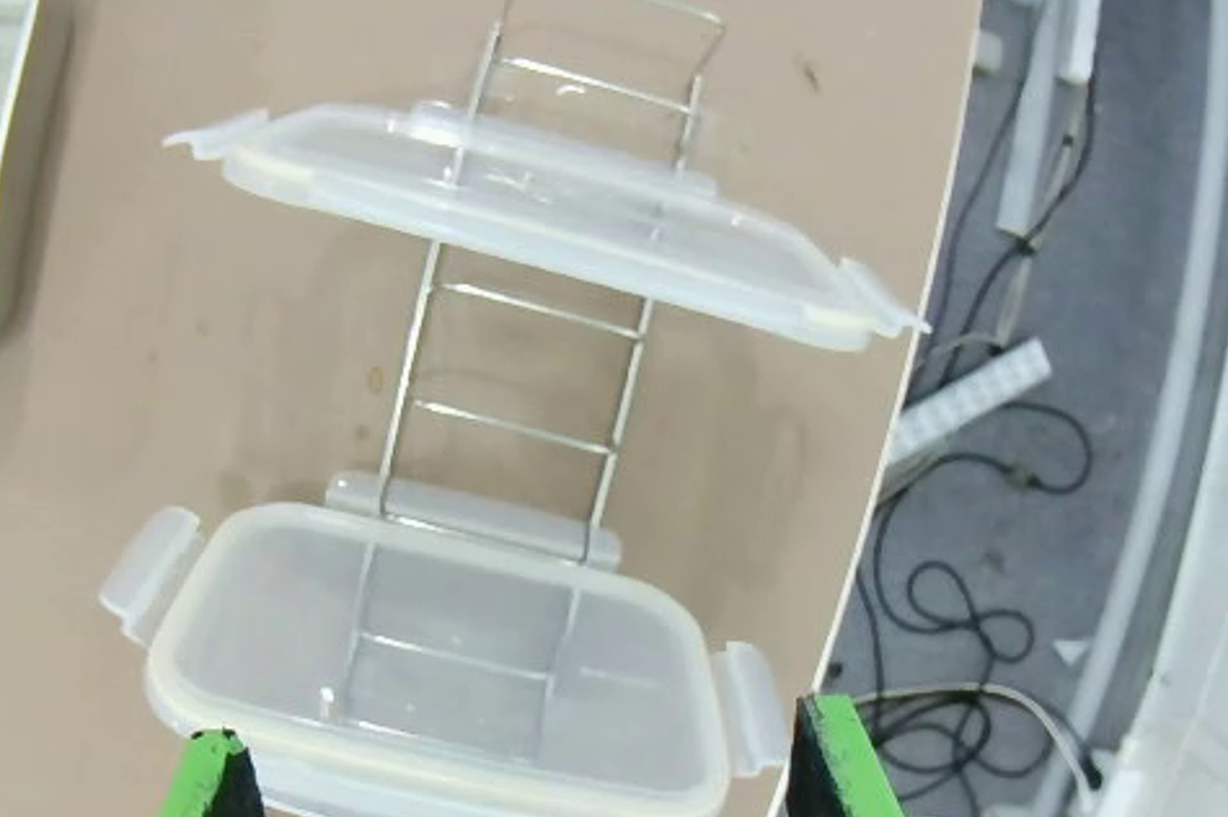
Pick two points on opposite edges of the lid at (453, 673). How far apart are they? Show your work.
True span ≈ 18.4 cm
Opposite edges: (169, 609), (721, 734)
Span in the image = √((721 − 169)² + (734 − 609)²) = 566 px
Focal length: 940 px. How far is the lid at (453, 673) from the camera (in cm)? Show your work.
Distance from the camera = focal length × true span / span in the image = 940 × 18.4 / 566 = 30.6 cm
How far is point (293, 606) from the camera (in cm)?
31.0
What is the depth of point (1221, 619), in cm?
120.9
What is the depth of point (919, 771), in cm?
146.3
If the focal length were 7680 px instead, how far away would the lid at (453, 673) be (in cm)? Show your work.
Distance from the camera = focal length × true span / span in the image = 7680 × 18.4 / 566 = 249.7 cm
